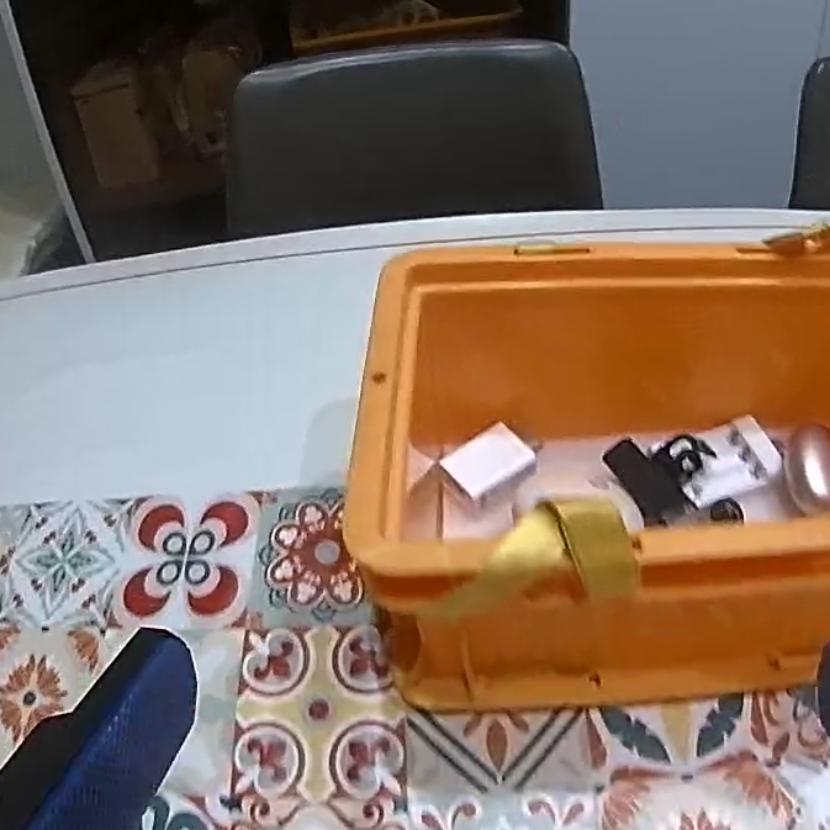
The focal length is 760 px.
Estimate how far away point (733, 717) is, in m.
0.36
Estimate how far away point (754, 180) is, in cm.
115.3
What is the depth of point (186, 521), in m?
0.46
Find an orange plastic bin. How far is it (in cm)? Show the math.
Position in the image: (553, 342)
Edges: (682, 245), (698, 697)
Apparent size = √((698 − 682)² + (697 − 245)²) = 452 px
True size ≈ 23.6 cm
Depth = focal length × true size / apparent size = 760 × 23.6 / 452 = 39.7 cm
